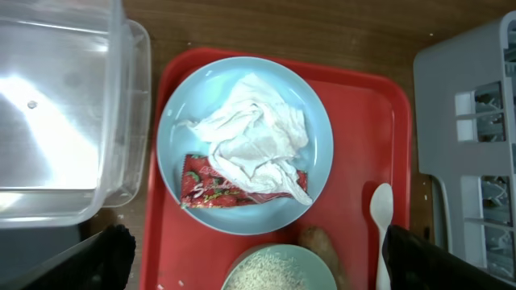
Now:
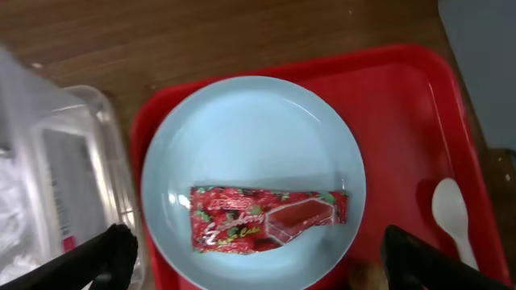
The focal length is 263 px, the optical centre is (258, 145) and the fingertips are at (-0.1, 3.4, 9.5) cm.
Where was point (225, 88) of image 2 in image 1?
[247, 63]
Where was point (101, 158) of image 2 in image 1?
[132, 85]
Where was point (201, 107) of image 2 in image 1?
[222, 72]
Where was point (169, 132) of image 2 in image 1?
[191, 86]
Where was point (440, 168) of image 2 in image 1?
[383, 176]
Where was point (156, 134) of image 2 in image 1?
[183, 82]
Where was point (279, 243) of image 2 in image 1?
[256, 202]
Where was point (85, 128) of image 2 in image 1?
[130, 56]
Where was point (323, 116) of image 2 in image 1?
[313, 111]
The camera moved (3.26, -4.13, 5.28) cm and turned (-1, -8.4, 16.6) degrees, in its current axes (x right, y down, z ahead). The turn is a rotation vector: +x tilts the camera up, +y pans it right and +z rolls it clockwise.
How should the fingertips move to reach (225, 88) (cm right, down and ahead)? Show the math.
Same point in image 1: (247, 63)
Lens distortion: small
Without the rotation = (247, 63) rotated by (1, 8.4, -16.6) degrees = (261, 59)
Disparity in x = 261 − 225 = 36 px
Pixels from centre = 261 − 258 = 3 px
Depth = (focal length × move right − pixels from centre × move ahead) / disparity = (263 × 3.26 − 3 × 5.28) / 36 = (857.38 − 15.84) / 36 = 841.54 / 36 = 23.4 cm
Right of the camera = (x − centre x) × depth / focal length = (225 − 258) × 23.4 / 263 = -2.9 cm
Down from the camera = (y − centre y) × depth / focal length = (88 − 145) × 23.4 / 263 = -5.1 cm
From the fingertips = (right, down, depth) − fingertips = (-2.9, -5.1, 23.4) − (-0.1, 3.4, 9.5) = (-2.8, -8.5, 13.9) cm
Would the fingertips close on that exact spot? no
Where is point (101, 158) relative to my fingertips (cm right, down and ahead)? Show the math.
Same point in image 1: (132, 85)
Lens distortion: small
Without the rotation = (132, 85) rotated by (1, 8.4, -16.6) degrees = (164, 115)
Disparity in x = 164 − 101 = 63 px
Pixels from centre = 164 − 258 = -94 px
Depth = (focal length × move right − pixels from centre × move ahead) / disparity = (263 × 3.26 − (-94) × 5.28) / 63 = (857.38 − (-496.32)) / 63 = 1353.7 / 63 = 21.5 cm
Right of the camera = (x − centre x) × depth / focal length = (101 − 258) × 21.5 / 263 = -12.8 cm
Down from the camera = (y − centre y) × depth / focal length = (158 − 145) × 21.5 / 263 = 1.1 cm
From the fingertips = (right, down, depth) − fingertips = (-12.8, 1.1, 21.5) − (-0.1, 3.4, 9.5) = (-12.7, -2.3, 12.0) cm
Would the fingertips close on that exact spot? no
